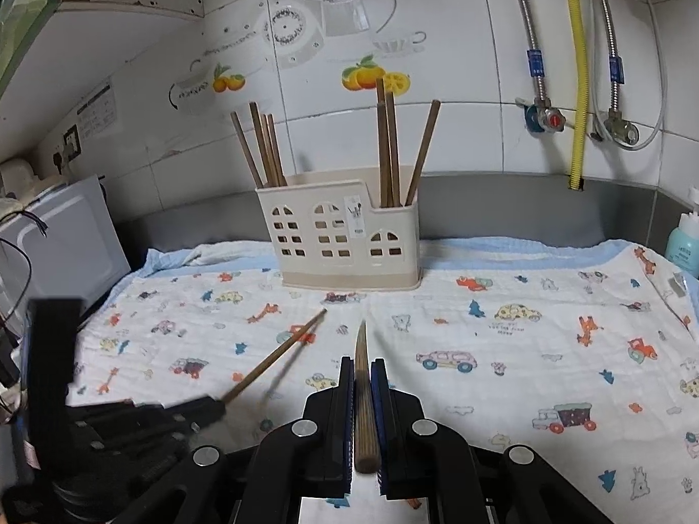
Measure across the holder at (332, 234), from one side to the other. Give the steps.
Actual size ≈ 15.7 cm
Edges: (335, 170), (340, 290)
Size in pixels = √((340 − 335)² + (290 − 170)²) = 120 px
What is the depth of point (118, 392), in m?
0.283
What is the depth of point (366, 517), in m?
0.168
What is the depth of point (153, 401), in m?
0.271
